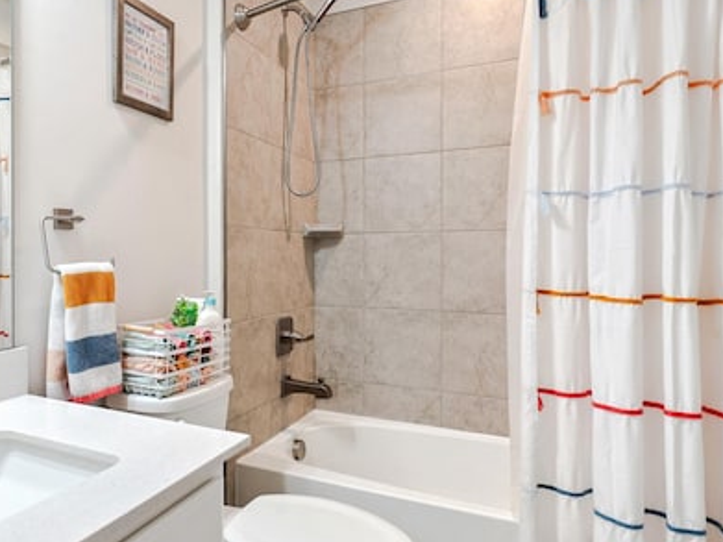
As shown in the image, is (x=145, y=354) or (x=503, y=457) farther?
(x=503, y=457)

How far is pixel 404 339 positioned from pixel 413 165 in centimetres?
77

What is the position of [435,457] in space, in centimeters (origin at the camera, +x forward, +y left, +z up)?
(227, -29, -78)

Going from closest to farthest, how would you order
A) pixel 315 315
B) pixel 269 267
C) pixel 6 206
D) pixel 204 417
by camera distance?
pixel 6 206, pixel 204 417, pixel 269 267, pixel 315 315

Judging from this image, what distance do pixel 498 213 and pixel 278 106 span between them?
3.31 ft

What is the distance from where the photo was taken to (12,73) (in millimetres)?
1059

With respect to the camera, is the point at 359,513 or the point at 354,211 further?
the point at 354,211

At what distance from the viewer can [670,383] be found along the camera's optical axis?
4.73 feet

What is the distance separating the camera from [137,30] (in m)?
1.42

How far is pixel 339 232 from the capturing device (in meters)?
2.46

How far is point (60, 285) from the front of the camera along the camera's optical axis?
1.10m

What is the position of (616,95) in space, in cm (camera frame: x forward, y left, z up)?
(151, -64, 45)

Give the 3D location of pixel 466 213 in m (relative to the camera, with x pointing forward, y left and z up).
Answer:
(2.33, -0.42, 0.24)

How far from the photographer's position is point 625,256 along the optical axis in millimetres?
1476

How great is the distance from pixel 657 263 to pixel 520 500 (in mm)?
733

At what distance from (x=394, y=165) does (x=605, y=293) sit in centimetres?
117

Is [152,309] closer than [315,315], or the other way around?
[152,309]

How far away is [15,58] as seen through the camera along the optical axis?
1.07 meters

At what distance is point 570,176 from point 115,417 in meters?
1.30

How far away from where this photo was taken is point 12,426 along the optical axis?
851mm

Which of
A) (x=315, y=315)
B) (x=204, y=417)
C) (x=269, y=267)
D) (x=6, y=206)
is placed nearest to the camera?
(x=6, y=206)

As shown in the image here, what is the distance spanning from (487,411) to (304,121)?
150 centimetres

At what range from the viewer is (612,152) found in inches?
59.6
